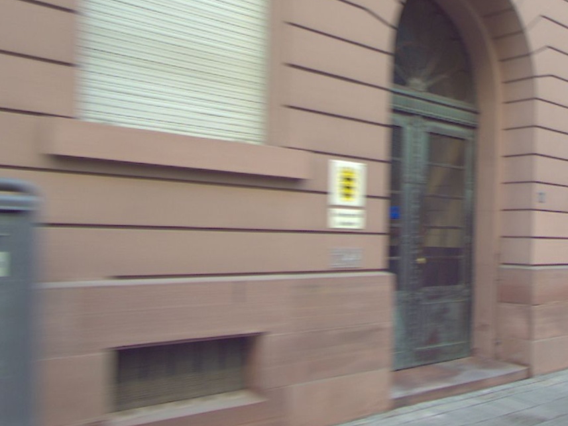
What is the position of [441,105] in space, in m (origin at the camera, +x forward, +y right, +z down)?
(6.39, 1.55, -1.03)

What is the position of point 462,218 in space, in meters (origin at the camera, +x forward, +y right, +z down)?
(6.93, 1.93, 0.05)

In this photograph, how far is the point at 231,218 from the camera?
4.24m

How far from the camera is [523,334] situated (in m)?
6.30

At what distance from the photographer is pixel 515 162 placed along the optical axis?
21.4ft

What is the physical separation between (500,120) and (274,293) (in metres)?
3.51

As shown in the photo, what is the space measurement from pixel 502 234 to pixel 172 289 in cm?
394

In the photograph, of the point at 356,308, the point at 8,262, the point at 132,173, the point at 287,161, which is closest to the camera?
the point at 8,262

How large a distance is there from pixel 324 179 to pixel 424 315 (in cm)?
224

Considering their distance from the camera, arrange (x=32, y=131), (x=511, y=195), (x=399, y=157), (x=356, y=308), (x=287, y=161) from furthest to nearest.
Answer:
(x=511, y=195) → (x=399, y=157) → (x=356, y=308) → (x=287, y=161) → (x=32, y=131)

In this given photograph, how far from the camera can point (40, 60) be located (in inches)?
140

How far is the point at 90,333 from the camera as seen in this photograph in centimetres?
364

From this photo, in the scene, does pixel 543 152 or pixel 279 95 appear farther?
pixel 543 152

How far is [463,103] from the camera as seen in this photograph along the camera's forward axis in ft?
21.7

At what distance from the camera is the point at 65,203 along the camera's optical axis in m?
3.64

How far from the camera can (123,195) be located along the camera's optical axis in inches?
150

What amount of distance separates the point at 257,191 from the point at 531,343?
351 cm

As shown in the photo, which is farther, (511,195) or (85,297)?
(511,195)

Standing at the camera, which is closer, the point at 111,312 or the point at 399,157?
the point at 111,312

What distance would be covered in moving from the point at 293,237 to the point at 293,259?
144 millimetres

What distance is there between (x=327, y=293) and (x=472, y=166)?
2873mm

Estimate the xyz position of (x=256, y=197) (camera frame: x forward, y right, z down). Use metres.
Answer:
(4.34, -0.16, -0.09)

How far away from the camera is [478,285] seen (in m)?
6.68
